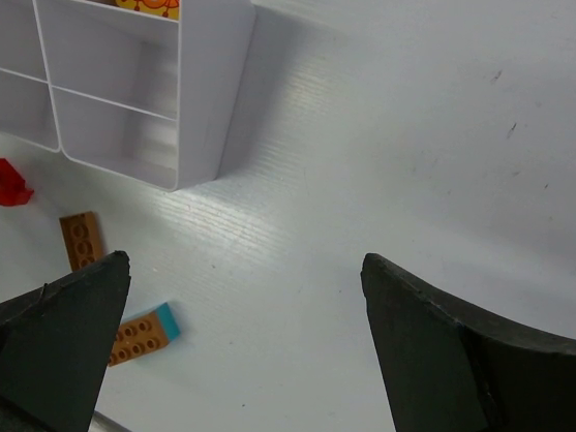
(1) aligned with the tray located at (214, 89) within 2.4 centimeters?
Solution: No
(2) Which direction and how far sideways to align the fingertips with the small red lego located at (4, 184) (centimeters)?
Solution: Maybe 23.8 centimeters left.
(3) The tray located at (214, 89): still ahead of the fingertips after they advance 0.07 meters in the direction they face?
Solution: Yes
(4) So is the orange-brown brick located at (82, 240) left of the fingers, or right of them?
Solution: Pretty sure it's left.
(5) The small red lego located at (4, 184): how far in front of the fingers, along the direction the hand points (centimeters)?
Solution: About 18.2 centimeters.
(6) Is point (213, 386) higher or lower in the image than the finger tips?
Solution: In the image, point (213, 386) appears lower than the finger tips.
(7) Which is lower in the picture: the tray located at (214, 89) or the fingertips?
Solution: The fingertips are lower in the picture.
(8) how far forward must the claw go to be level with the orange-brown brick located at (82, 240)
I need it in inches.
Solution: 5.4 inches forward.
